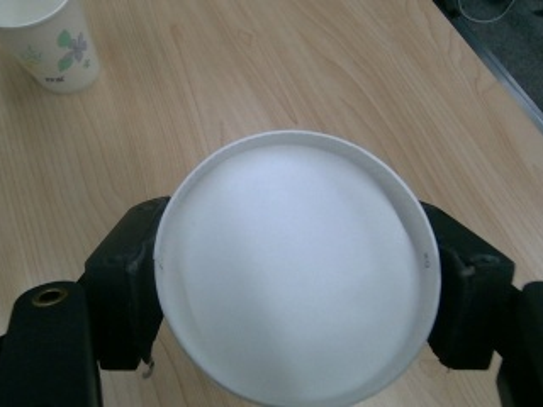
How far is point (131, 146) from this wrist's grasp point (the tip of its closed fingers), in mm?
217

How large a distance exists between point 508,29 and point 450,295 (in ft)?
4.983

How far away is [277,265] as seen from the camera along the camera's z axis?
7.8 centimetres

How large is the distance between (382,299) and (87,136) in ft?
0.929

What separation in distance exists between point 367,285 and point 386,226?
0.014 metres

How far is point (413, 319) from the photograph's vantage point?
75mm

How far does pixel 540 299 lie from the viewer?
0.216ft

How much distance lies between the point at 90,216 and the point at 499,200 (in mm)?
314

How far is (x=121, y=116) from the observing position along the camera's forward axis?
0.299m

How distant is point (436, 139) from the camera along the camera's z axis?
0.314 m

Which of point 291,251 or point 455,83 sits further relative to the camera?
point 455,83

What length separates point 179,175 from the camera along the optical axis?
284 mm

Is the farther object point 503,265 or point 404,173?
point 404,173

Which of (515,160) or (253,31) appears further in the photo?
(253,31)

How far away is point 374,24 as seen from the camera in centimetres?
35.6

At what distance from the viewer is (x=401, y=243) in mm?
80

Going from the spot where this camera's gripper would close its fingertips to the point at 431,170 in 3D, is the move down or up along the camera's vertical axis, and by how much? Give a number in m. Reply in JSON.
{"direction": "up", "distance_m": 0.033}

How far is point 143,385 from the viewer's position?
0.230 metres

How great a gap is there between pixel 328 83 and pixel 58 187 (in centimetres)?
23.8

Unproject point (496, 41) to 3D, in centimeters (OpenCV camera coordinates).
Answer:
(73.0, -52.8, 123.5)

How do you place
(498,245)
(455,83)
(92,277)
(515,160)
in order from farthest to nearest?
(455,83) > (515,160) > (498,245) > (92,277)

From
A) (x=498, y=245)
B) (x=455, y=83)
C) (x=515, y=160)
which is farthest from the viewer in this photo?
(x=455, y=83)

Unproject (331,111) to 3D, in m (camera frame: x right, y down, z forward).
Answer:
(0.051, -0.078, 0.316)

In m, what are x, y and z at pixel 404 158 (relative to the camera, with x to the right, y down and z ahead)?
(0.107, -0.036, 0.305)

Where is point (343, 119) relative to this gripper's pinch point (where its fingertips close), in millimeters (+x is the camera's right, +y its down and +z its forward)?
(58, -77, 201)

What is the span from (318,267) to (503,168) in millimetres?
293

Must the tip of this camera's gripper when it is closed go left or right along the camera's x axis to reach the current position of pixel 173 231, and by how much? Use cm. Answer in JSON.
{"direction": "left", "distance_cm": 2.3}
